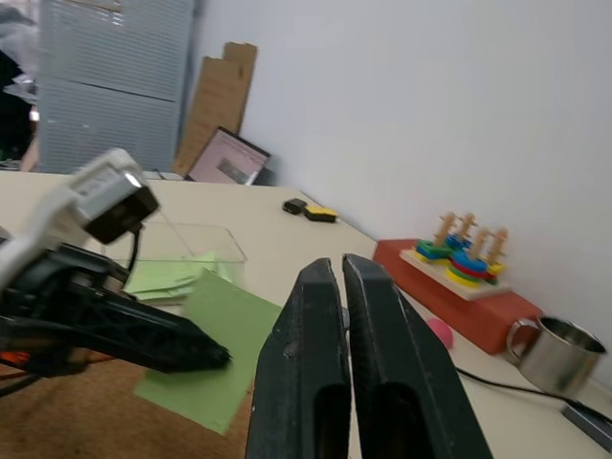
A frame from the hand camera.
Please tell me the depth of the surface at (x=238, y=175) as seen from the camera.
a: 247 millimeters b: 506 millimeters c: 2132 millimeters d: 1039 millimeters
d: 1039 millimeters

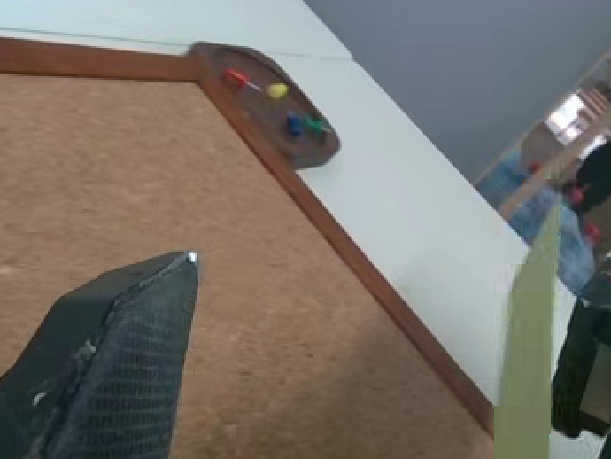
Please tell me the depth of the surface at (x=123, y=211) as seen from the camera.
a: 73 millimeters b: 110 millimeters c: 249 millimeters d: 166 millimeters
c: 249 millimeters

